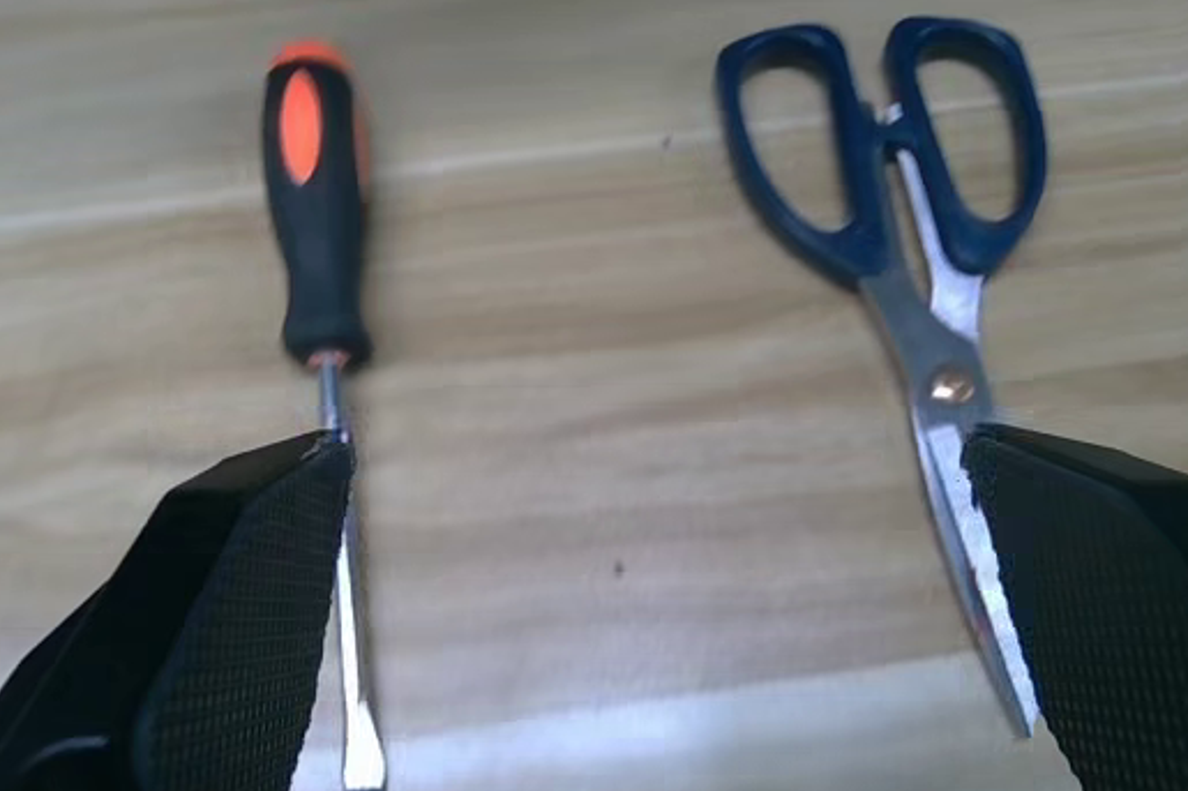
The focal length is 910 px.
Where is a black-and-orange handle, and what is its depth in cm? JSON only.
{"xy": [317, 155], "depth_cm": 22.0}
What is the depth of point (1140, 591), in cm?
7.3
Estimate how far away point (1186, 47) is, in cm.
25.4
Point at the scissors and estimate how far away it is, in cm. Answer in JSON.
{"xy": [859, 254], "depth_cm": 22.3}
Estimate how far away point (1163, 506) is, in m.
0.074
